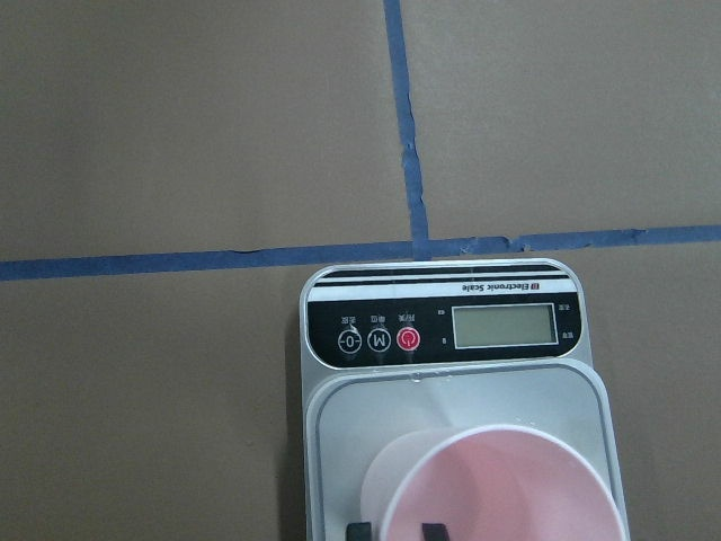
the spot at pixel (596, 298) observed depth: 0.30 m
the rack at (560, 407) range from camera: not in view
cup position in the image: (496, 486)
